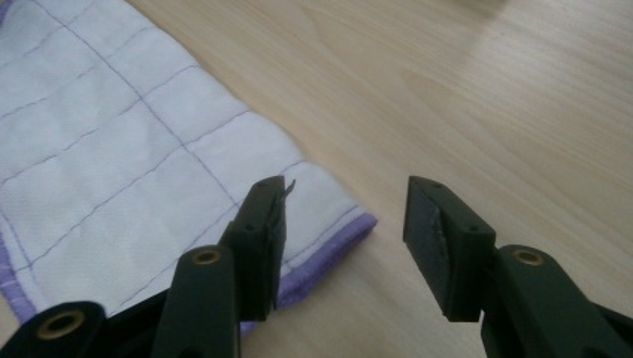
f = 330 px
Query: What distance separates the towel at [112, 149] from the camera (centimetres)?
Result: In camera coordinates, the towel at [112, 149] has a depth of 17.9 centimetres.
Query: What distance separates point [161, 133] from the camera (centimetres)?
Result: In camera coordinates, point [161, 133] has a depth of 18.2 centimetres.
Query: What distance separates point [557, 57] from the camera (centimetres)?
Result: In camera coordinates, point [557, 57] has a depth of 18.9 centimetres.
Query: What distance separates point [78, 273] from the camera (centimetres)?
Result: In camera coordinates, point [78, 273] has a depth of 14.8 centimetres.
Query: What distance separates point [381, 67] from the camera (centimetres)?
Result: In camera coordinates, point [381, 67] has a depth of 19.4 centimetres.
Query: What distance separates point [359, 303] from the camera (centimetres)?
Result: In camera coordinates, point [359, 303] has a depth of 13.5 centimetres.
